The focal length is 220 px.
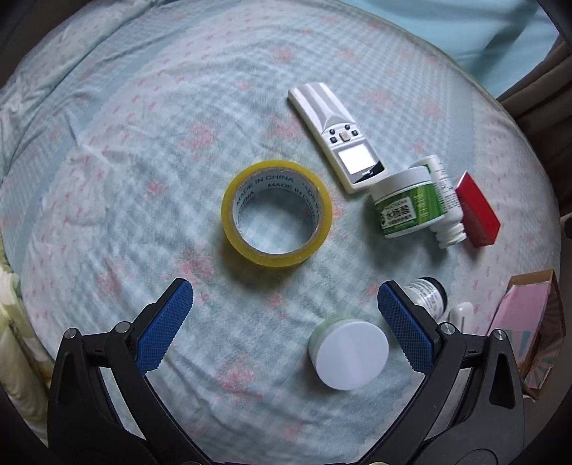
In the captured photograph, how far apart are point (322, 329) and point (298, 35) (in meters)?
0.454

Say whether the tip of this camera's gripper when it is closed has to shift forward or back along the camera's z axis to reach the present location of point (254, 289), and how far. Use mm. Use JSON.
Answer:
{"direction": "forward", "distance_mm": 70}

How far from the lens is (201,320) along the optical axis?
187mm

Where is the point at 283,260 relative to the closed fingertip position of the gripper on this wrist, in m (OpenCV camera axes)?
(-0.002, -0.002, 0.043)

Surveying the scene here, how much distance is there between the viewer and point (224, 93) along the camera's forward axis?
25.4cm

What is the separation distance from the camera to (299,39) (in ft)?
0.973

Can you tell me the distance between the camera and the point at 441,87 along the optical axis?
12.08 inches

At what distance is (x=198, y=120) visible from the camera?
24.1 centimetres

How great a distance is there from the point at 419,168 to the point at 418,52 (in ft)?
1.352

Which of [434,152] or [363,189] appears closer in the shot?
[363,189]

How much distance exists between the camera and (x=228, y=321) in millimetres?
190

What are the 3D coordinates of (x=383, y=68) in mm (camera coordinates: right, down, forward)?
(172, -269, 297)

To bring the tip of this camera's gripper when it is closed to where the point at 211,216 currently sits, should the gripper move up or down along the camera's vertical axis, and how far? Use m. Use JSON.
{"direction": "up", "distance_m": 0.038}

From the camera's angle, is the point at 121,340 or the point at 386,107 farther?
the point at 386,107

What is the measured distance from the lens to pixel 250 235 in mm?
214

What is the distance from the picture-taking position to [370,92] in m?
0.275

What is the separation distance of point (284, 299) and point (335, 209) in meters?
0.106

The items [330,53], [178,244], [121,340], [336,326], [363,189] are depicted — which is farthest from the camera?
[330,53]

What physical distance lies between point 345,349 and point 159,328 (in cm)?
14.9

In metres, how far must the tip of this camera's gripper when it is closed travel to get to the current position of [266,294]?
0.082

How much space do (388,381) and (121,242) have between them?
0.346 metres

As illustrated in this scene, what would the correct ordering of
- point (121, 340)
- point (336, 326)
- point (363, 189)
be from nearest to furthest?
point (121, 340) < point (336, 326) < point (363, 189)

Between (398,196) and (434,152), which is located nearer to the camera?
(398,196)

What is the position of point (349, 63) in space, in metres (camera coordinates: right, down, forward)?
(0.105, -0.260, 0.290)

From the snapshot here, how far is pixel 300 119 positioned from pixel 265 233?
0.145m

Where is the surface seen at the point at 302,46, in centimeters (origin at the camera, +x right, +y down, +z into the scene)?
(2.7, -29.6, 29.2)

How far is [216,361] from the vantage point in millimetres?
176
